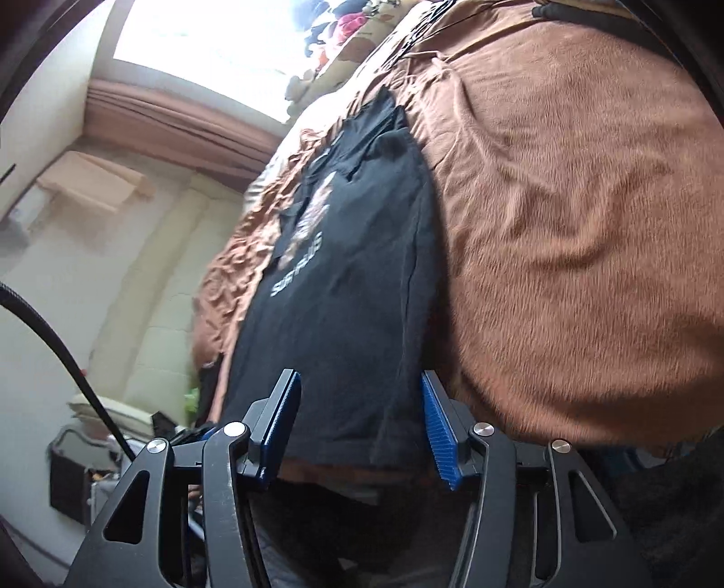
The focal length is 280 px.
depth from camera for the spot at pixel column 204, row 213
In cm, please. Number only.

175.6

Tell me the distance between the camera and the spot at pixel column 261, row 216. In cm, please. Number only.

118.9

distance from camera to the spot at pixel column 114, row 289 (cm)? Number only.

115.7

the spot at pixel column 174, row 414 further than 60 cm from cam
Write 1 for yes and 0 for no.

1

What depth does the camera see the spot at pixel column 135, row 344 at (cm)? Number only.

112.0

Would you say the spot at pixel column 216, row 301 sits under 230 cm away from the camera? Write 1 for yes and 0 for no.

1

